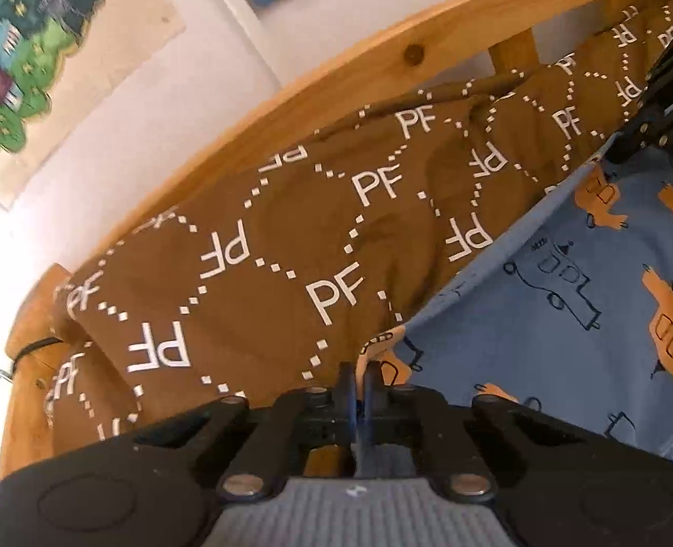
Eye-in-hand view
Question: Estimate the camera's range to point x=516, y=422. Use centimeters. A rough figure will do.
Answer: 8cm

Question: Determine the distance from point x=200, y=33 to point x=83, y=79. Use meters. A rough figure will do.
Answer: 0.12m

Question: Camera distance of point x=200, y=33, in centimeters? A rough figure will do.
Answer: 30cm

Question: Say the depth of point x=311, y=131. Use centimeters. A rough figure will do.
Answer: 31cm

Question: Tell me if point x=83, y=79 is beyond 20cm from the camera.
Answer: yes

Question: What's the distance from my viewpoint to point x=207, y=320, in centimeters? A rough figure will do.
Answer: 21cm

